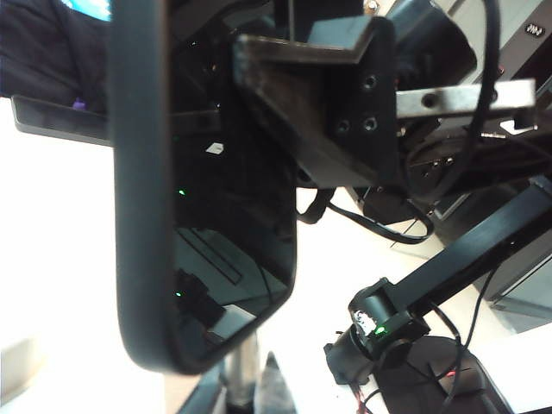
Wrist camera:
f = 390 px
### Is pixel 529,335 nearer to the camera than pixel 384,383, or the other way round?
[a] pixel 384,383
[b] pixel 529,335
a

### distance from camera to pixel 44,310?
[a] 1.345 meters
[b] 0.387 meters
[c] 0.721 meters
b

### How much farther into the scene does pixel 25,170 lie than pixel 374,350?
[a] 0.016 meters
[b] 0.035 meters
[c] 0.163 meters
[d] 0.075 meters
d

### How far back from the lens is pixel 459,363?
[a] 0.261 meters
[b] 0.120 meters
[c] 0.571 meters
c

